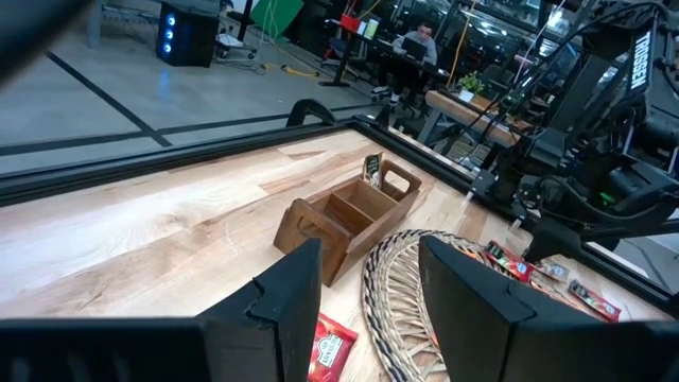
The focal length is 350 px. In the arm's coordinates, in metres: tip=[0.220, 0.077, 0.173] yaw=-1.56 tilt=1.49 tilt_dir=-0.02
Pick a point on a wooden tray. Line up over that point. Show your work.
Wooden tray: at (350, 215)
Spot straight below the gripper: below the image
Gap right in the image ~ 0.055 m
Gap up in the image ~ 0.279 m
Image right, in the arm's axes = (cos(yaw), sin(yaw)) = (cos(-1.56), sin(-1.56)) = (0.011, -1.000)
Image up, in the arm's axes = (-sin(yaw), cos(yaw)) = (1.000, 0.011)
Move = gap right * image right + gap up * image up = 0.055 * (0.011, -1.000) + 0.279 * (1.000, 0.011) = (0.280, -0.052) m
Goal = tip + move = (0.220, 0.077) + (0.280, -0.052) = (0.500, 0.025) m
Length of the move = sqrt(0.280**2 + (-0.052)**2) = 0.285 m
Already lined up (within 0.02 m)? 0.285 >= 0.02, so no
